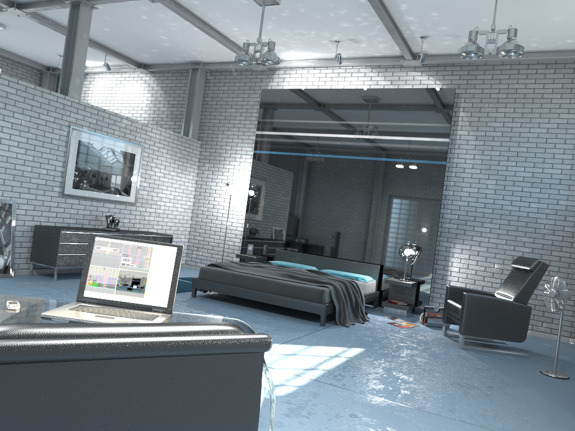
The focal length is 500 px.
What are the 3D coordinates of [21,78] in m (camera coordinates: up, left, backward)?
(3.07, 5.97, -11.17)

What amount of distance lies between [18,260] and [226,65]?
5035 mm

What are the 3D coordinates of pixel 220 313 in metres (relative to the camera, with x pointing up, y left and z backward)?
(-1.14, 0.77, -5.78)

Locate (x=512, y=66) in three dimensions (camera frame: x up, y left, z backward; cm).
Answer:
(221, -333, -737)

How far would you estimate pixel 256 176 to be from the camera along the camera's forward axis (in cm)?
900

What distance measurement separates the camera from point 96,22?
8.18 m

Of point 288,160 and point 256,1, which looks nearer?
point 256,1

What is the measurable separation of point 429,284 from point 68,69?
20.3 ft

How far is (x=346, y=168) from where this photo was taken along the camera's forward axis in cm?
826

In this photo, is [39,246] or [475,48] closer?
[475,48]

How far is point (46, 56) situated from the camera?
1067cm

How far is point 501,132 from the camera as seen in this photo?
24.2ft

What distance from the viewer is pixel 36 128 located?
6.60 metres

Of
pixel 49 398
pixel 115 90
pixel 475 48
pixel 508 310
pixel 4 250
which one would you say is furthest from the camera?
pixel 115 90

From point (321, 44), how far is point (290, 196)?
2.55m

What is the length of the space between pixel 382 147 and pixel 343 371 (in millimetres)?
4716

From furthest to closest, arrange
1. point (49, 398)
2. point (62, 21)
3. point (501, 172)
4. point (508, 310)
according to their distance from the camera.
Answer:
point (62, 21), point (501, 172), point (508, 310), point (49, 398)

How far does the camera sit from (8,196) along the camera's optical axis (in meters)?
6.34

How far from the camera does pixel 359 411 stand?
3.20 meters

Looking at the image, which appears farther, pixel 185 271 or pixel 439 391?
pixel 185 271

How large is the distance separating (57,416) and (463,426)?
312 cm

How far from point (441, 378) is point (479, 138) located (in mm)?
4446

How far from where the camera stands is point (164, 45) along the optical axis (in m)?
8.91
